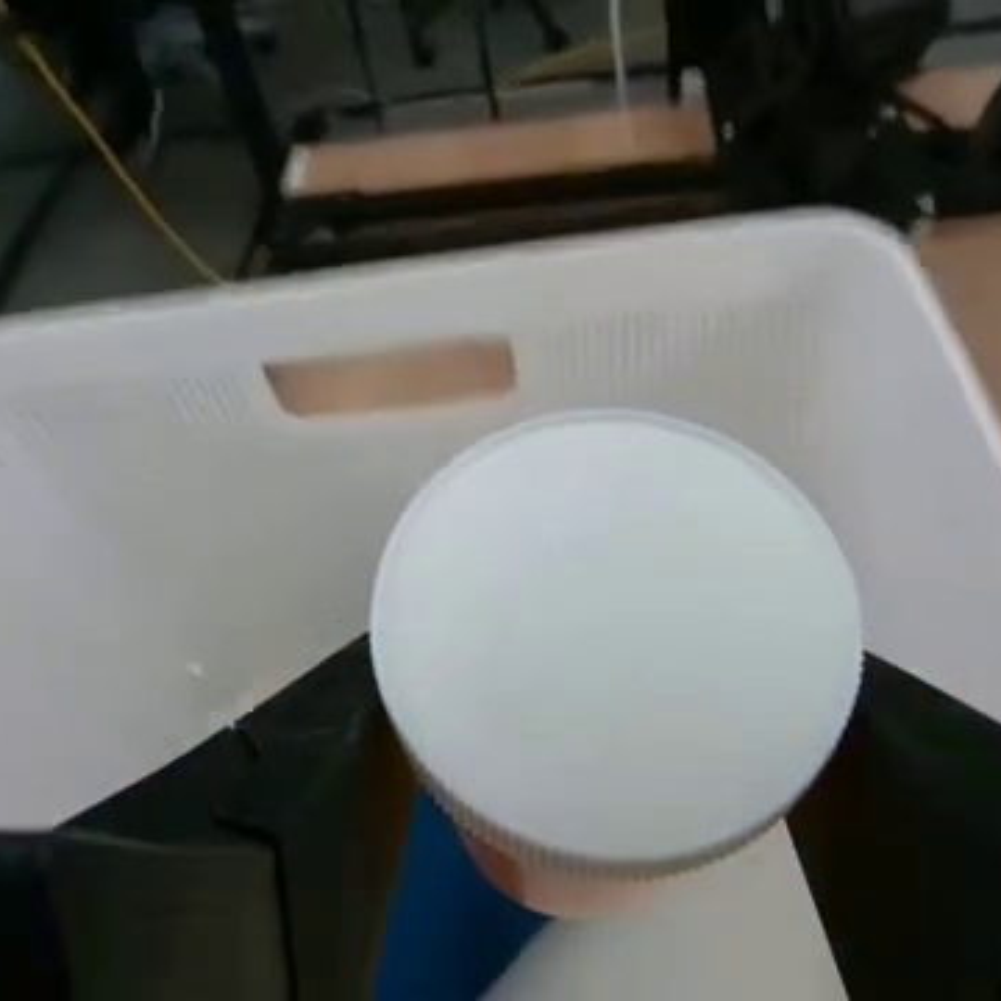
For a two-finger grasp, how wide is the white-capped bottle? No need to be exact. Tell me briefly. 4cm or so.
